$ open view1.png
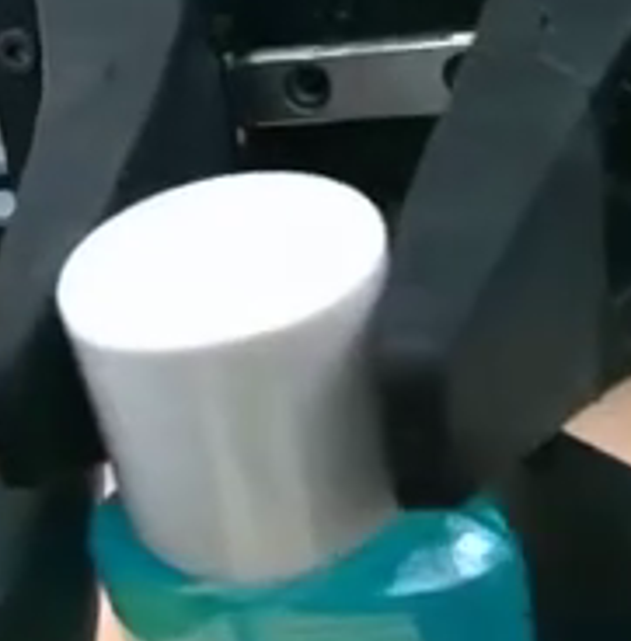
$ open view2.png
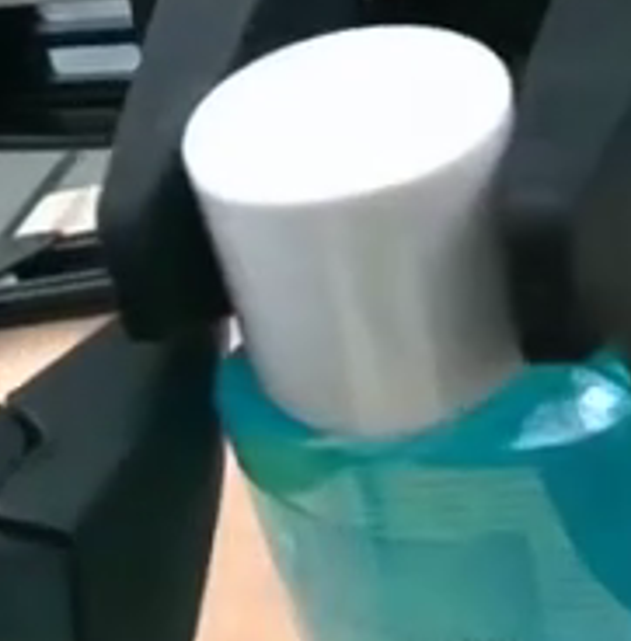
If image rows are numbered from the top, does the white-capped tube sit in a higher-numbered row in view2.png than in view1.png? no
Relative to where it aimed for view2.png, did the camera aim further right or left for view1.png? right
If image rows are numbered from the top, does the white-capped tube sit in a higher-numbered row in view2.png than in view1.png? no
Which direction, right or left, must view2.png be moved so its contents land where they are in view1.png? left
